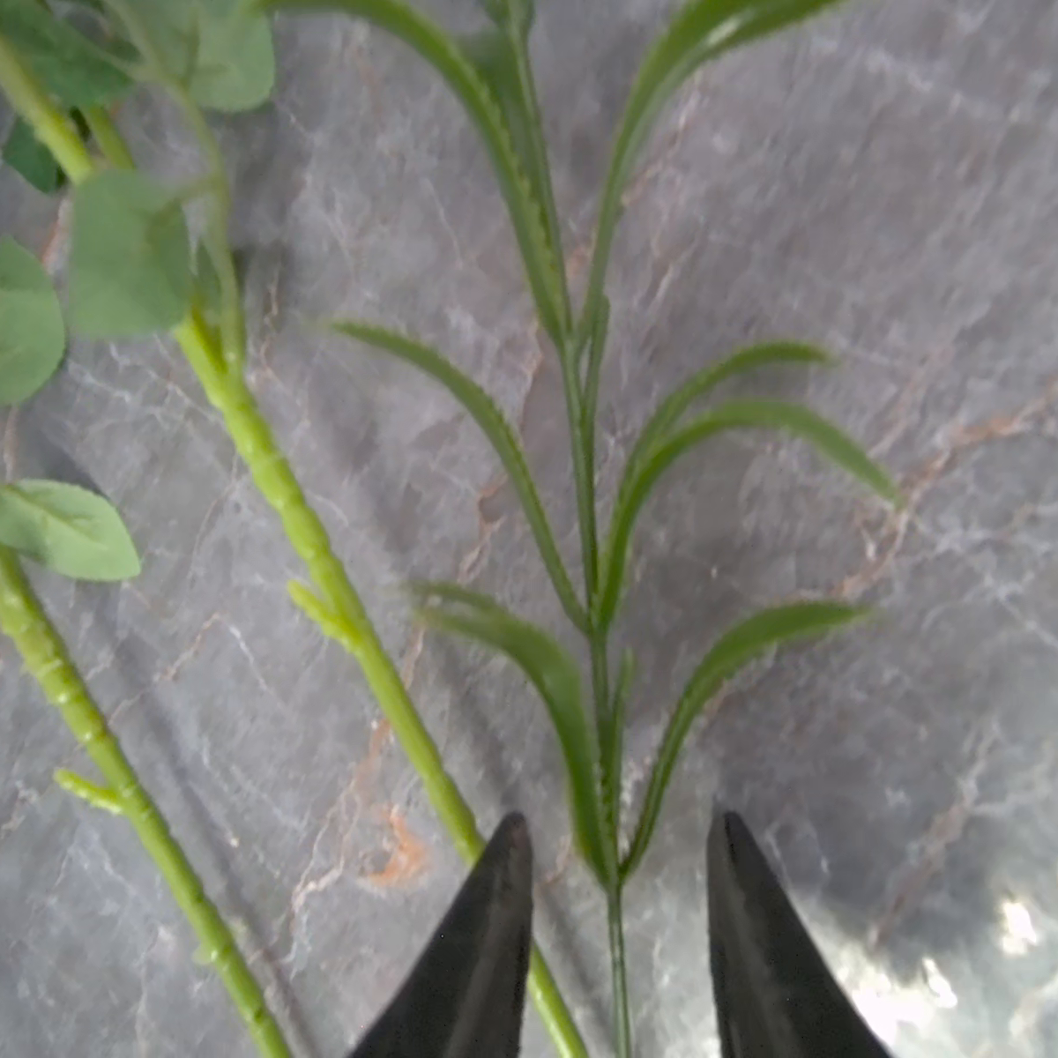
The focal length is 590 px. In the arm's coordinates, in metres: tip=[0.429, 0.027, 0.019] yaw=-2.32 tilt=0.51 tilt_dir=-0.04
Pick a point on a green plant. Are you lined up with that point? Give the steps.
Green plant: pixel (480, 63)
Spot straight below the gripper: (631, 831)
Error right in the image ≈ -0.026 m
Error up in the image ≈ 0.119 m
Image right, in the arm's axes = (cos(yaw), sin(yaw)) = (cos(-2.32), sin(-2.32)) = (-0.681, -0.732)
Image up, in the arm's axes = (-sin(yaw), cos(yaw)) = (0.732, -0.681)
Move = error right × image right + error up × image up = -0.026 × (-0.681, -0.732) + 0.119 × (0.732, -0.681) = (0.105, -0.062) m
Target = tip + move = (0.429, 0.027) + (0.105, -0.062) = (0.534, -0.035) m
Distance to move = √(0.105² + (-0.062)²) = 0.122 m
Lined up (within 0.02 m)? 0.122 ≥ 0.02, so no
